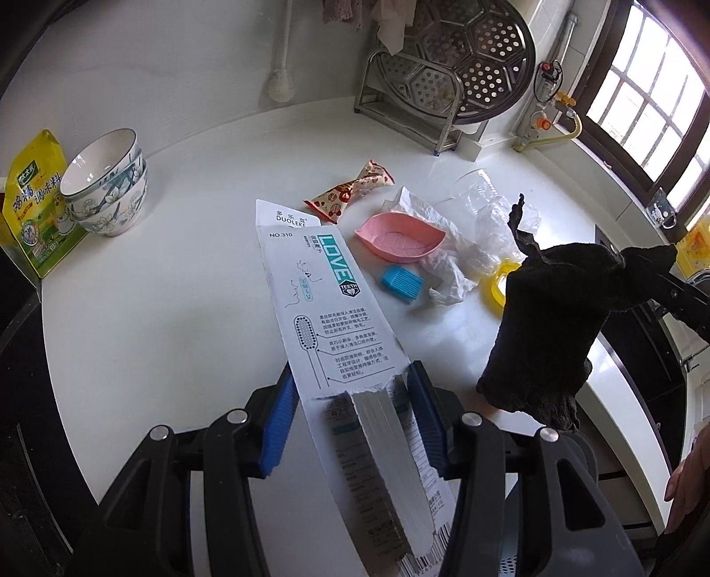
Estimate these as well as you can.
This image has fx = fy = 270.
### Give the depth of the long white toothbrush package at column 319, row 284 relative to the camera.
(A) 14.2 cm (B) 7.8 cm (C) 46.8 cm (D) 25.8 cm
(A) 14.2 cm

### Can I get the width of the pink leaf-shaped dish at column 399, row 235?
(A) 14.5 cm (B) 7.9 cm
(B) 7.9 cm

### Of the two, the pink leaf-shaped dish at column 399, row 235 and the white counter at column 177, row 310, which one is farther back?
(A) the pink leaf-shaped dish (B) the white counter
(A) the pink leaf-shaped dish

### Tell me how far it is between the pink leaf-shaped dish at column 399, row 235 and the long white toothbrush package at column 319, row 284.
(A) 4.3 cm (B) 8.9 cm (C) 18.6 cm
(C) 18.6 cm

